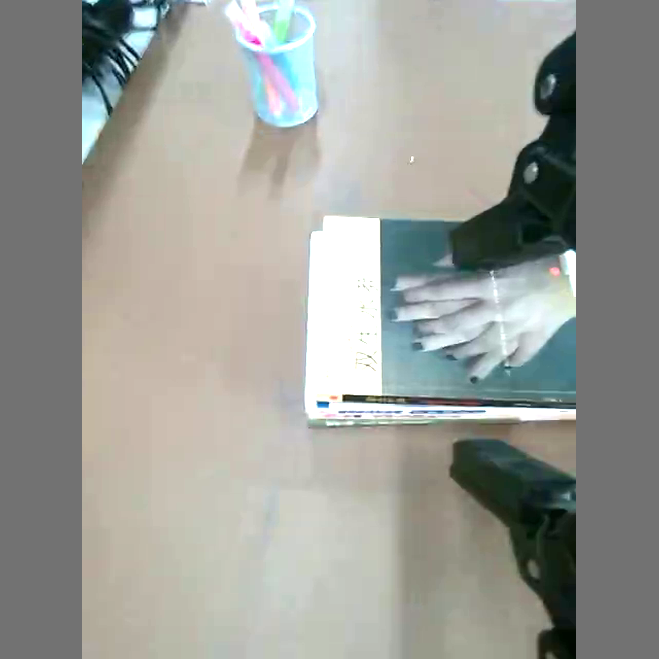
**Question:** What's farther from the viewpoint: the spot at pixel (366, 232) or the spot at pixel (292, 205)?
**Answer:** My answer is the spot at pixel (292, 205).

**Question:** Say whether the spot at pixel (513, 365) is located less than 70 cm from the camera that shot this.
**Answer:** Yes

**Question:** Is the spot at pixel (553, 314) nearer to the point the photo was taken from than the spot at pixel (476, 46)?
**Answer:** Yes

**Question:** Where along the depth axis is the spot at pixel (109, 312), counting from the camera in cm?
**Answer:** 39.3 cm or so.

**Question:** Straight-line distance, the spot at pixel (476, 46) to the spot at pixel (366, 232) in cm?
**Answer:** Estimated: 44.0 cm.

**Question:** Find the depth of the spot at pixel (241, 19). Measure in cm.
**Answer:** Approximately 43.0 cm.

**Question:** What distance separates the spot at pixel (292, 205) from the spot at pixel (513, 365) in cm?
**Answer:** 29.0 cm or so.

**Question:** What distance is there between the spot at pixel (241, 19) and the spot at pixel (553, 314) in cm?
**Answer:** That's roughly 44.2 cm.

